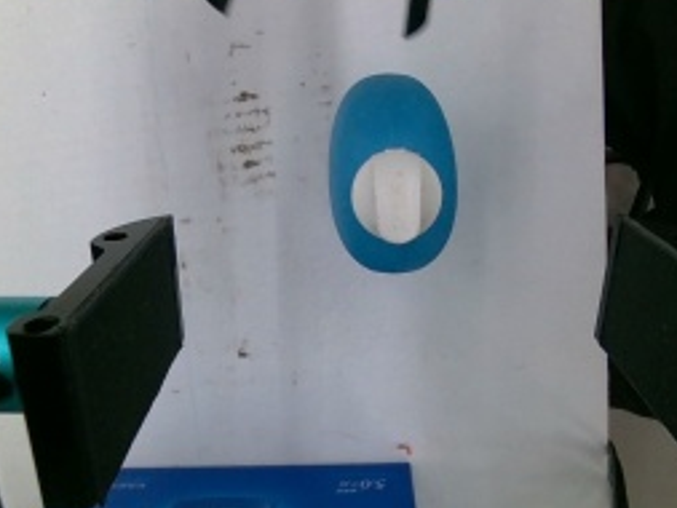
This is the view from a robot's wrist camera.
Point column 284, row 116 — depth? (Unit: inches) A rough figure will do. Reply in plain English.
About 16 in from the camera.
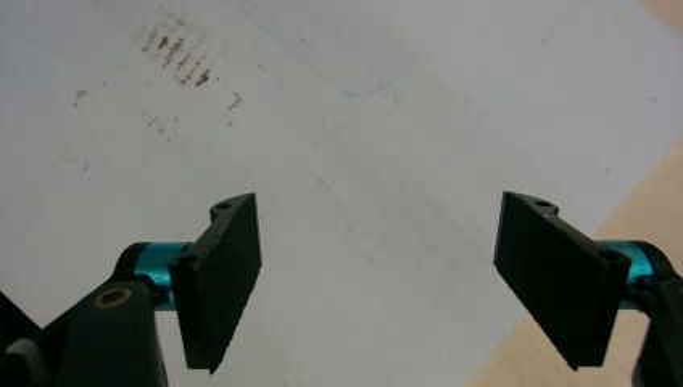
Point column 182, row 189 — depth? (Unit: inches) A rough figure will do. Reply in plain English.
About 11 in from the camera.
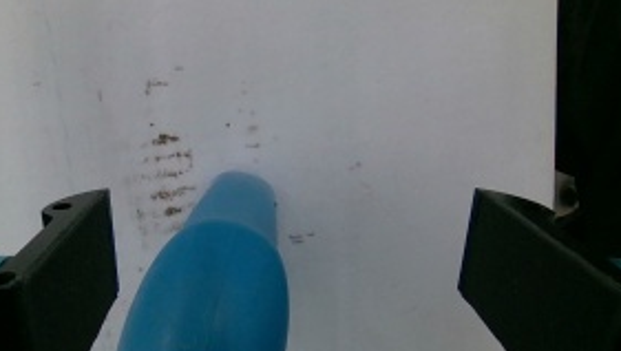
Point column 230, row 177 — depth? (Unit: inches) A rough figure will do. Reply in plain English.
About 11 in from the camera.
